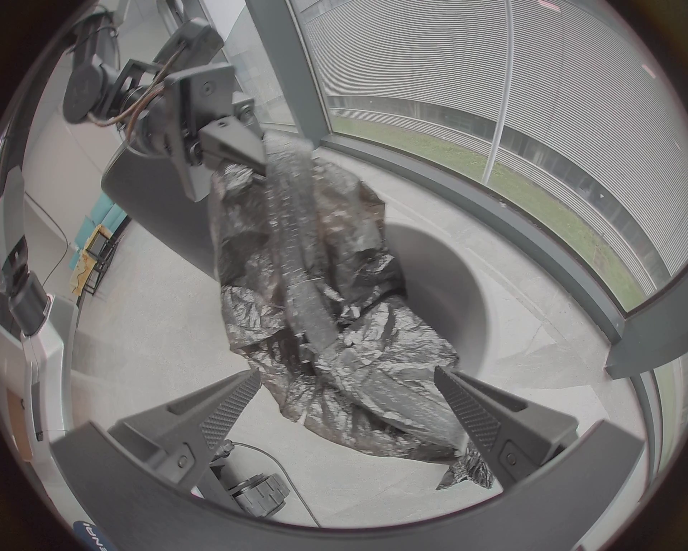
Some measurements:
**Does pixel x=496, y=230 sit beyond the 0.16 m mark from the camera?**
yes

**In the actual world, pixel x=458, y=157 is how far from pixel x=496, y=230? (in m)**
around 0.245 m

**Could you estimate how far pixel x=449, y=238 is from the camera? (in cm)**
around 42.9 cm

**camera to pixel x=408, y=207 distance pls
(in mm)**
around 500 mm

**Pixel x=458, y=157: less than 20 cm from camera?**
no

